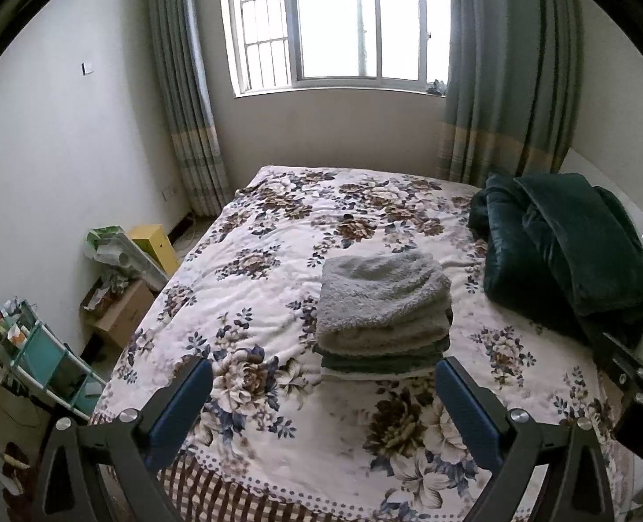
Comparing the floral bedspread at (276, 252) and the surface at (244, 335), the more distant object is the floral bedspread at (276, 252).
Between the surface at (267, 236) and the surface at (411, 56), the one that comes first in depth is the surface at (267, 236).
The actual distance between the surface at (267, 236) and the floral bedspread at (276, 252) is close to one hundred twenty-seven millimetres.
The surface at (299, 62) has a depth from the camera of one thousand four hundred ninety-four millimetres.
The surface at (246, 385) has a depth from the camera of six hundred forty-eight millimetres.
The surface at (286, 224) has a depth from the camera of one thousand one hundred ninety-six millimetres.
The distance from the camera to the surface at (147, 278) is one thousand four hundred forty-three millimetres.
